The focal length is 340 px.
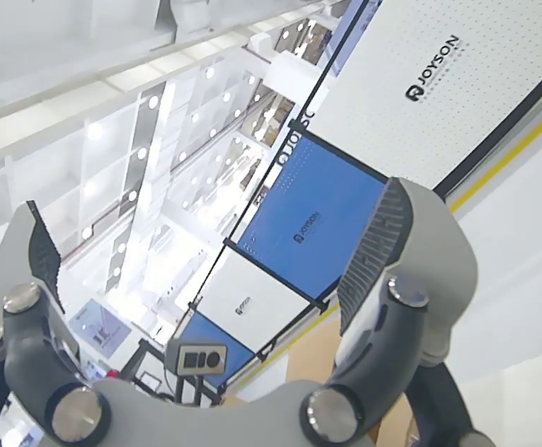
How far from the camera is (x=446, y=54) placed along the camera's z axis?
6.306 feet

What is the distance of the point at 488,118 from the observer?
6.795 feet

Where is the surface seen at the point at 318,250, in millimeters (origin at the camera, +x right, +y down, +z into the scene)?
(371, 257, 3083)

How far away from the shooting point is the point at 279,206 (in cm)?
294.3

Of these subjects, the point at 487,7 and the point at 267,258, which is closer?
the point at 487,7

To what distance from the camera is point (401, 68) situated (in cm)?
204.5

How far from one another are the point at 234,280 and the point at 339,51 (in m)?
2.356

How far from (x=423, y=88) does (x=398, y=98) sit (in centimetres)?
15.0

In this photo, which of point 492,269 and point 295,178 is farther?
point 295,178

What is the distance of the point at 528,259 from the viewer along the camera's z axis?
1.529 m

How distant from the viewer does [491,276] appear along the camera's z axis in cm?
168.9

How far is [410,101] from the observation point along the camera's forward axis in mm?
2150

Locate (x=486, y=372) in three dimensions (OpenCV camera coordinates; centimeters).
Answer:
(77.1, 53.9, 142.7)

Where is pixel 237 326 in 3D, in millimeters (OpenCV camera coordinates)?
(-408, 1146, 3960)

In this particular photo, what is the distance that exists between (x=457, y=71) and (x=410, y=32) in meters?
0.349

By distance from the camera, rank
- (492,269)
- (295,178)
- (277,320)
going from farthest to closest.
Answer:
(277,320) → (295,178) → (492,269)

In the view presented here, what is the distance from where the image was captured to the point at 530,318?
136.6 centimetres

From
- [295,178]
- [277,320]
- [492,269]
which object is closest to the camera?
[492,269]

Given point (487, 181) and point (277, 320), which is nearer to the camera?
point (487, 181)

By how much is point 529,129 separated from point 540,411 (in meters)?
2.012

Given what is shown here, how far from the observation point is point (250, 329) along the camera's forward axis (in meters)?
3.909

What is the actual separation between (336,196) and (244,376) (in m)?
2.721

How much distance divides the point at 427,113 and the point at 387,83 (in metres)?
0.304
